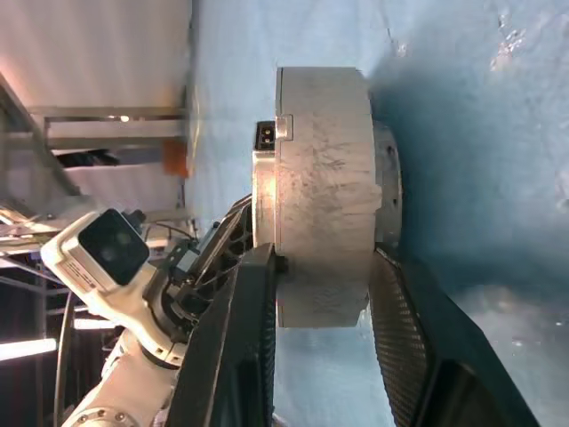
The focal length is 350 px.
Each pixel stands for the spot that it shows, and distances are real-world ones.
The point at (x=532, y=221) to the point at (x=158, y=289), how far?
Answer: about 18.4 centimeters
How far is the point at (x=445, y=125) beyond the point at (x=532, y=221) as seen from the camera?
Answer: about 2.3 centimeters
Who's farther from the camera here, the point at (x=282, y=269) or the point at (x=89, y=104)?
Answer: the point at (x=89, y=104)
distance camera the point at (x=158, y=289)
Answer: about 20.5 centimeters
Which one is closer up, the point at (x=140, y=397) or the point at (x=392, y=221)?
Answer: the point at (x=392, y=221)
